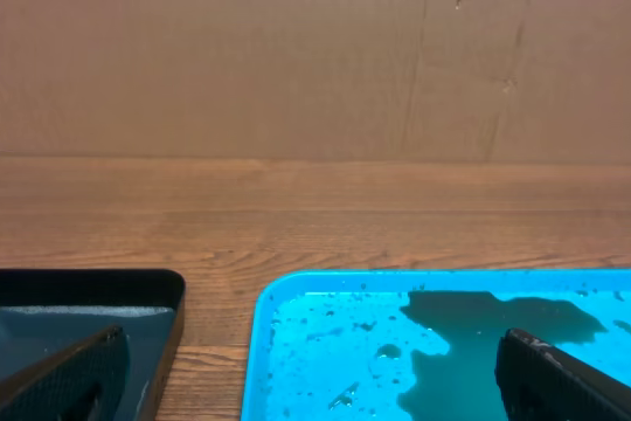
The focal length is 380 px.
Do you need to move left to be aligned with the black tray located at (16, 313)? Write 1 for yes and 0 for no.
1
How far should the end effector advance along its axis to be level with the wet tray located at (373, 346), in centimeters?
14.7
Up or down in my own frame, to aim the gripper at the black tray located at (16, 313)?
down
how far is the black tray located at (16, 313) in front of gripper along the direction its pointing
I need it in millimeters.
169
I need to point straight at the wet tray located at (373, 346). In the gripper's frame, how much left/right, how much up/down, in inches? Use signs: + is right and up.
1.9, -5.9
